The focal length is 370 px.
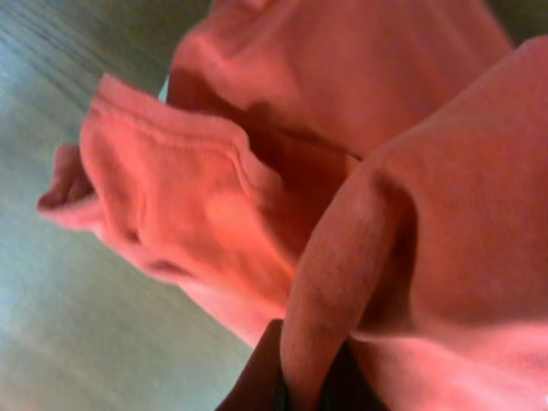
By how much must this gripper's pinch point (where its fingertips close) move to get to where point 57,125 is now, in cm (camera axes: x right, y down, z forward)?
(-12.7, -7.9, 11.9)

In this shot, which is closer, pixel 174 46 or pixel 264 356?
pixel 264 356

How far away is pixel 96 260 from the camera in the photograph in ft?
0.779

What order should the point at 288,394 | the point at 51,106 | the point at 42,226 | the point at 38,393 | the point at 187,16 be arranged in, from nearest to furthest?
the point at 288,394 → the point at 187,16 → the point at 51,106 → the point at 42,226 → the point at 38,393

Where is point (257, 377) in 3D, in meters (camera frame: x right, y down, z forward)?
(-0.003, 0.030, 0.064)

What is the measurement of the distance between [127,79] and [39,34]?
51mm

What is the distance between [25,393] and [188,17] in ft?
0.964

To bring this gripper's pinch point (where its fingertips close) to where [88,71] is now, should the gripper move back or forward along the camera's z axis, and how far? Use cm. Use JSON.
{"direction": "forward", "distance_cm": 10.6}

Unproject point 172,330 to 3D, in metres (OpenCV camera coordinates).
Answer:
(-0.064, 0.080, 0.242)

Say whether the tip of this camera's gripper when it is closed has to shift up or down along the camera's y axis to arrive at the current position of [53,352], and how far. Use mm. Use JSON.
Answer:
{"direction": "down", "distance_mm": 69}

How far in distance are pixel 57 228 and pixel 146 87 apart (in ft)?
0.354

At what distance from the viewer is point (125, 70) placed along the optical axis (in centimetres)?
19.6

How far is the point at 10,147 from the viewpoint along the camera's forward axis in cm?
22.5

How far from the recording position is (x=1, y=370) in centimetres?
28.7

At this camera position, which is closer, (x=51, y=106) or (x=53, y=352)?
(x=51, y=106)

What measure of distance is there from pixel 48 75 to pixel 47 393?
22.8 cm

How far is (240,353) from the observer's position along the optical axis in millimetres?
236

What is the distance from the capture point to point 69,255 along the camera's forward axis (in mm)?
241

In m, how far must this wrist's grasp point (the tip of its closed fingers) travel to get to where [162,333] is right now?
0.176

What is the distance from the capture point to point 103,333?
255mm

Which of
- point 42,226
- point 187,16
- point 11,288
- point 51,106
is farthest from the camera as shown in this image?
point 11,288

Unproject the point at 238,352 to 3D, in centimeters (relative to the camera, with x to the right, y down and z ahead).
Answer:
(-2.2, 9.3, 23.6)

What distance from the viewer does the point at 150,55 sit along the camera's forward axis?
0.624 ft

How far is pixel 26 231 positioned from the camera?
0.242 metres

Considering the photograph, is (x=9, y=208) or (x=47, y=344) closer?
(x=9, y=208)

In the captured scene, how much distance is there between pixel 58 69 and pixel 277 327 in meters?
0.192

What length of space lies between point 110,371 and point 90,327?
0.119 feet
